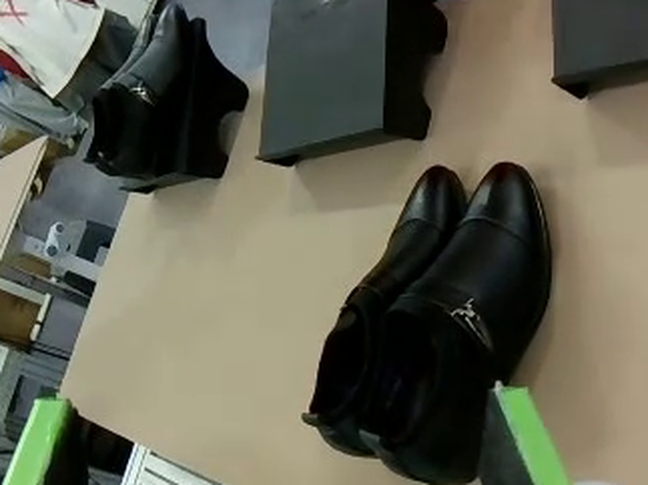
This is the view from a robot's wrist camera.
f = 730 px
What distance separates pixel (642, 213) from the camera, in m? 0.526 m.
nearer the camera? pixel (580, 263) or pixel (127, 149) Pixel (580, 263).
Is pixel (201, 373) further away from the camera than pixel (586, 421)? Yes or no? Yes.
